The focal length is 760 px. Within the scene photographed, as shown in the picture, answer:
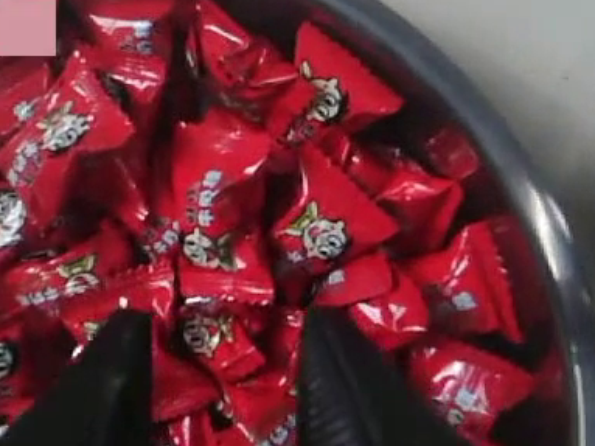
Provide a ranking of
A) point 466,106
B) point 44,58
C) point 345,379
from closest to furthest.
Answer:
point 345,379 < point 466,106 < point 44,58

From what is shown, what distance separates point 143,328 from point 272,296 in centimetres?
8.3

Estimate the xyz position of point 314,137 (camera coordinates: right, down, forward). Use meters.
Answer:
(0.004, -0.022, 0.193)

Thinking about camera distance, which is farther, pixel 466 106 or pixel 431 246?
pixel 431 246

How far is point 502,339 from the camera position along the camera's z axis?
19.4 centimetres

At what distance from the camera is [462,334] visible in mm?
196

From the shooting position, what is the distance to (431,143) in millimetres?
194

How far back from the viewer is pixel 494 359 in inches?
7.56

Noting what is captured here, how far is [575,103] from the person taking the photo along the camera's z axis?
204 millimetres

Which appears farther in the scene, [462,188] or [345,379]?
[462,188]

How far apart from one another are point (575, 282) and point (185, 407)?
0.327 feet

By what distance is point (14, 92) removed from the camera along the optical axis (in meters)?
0.193

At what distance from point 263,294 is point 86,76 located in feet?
0.229

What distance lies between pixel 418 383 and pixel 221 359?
50 mm

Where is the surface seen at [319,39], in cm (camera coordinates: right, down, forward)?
(0.5, -4.4, 18.3)

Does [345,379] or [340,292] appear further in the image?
[340,292]

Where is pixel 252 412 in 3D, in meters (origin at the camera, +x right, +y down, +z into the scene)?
(-0.011, 0.046, 0.191)

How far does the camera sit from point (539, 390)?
0.187 m

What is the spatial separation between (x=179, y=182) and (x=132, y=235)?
0.025 metres

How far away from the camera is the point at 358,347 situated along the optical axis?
10.5 cm

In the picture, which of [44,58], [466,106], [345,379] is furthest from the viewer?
[44,58]

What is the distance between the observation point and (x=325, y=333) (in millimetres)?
107
